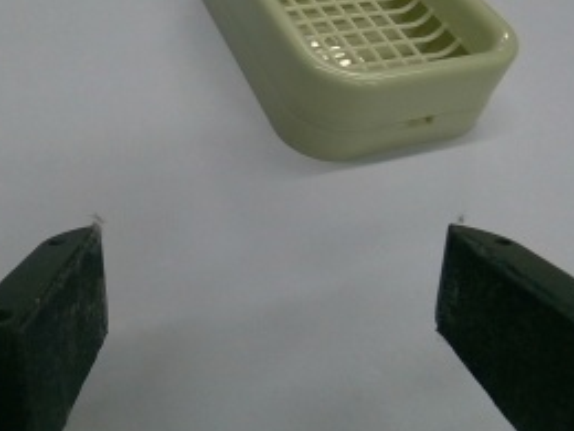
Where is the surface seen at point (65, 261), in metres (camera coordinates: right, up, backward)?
(-0.037, -0.008, -0.076)

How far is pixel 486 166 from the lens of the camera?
18.5 cm

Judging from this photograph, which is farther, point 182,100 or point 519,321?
point 182,100

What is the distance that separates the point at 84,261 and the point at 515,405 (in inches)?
3.02

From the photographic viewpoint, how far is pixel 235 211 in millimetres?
152

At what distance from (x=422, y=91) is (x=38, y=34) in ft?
0.48

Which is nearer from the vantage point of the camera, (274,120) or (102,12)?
(274,120)

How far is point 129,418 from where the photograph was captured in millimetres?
110

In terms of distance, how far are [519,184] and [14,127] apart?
17.9 centimetres

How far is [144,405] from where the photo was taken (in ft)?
0.37

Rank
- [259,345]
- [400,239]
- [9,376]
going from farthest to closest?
1. [400,239]
2. [259,345]
3. [9,376]

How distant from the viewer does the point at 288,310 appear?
0.14m

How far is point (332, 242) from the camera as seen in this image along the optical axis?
0.15m

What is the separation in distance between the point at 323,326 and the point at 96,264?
0.07 m

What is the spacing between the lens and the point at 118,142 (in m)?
0.16

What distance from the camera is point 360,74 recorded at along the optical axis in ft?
0.50

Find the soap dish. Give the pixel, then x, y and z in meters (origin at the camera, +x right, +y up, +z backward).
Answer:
(360, 54), at (0.027, 0.060, -0.186)

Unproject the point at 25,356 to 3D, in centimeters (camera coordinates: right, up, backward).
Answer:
(-3.5, -1.9, -6.0)
